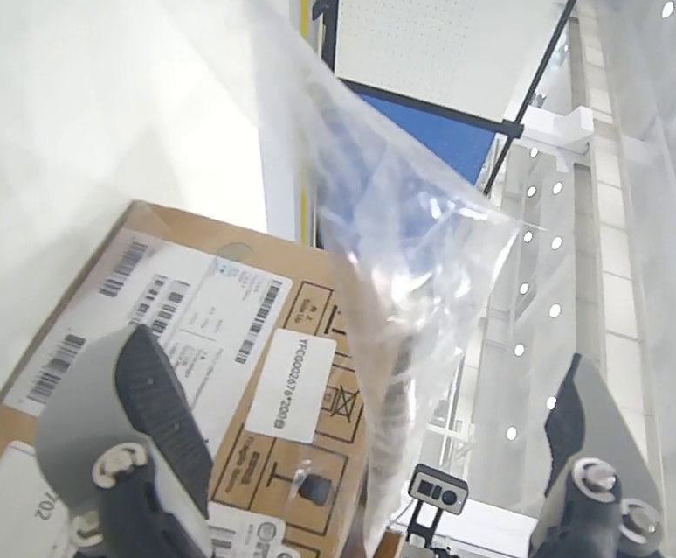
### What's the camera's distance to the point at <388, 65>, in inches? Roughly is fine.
It's about 89 in away.

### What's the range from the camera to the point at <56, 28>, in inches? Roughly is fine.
It's about 7 in away.

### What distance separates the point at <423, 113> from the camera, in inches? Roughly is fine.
Roughly 94 in from the viewpoint.

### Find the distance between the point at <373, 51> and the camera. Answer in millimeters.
Roughly 2238 mm from the viewpoint.

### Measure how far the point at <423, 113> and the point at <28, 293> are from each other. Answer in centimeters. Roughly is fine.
About 246 cm apart.

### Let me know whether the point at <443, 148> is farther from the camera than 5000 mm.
no

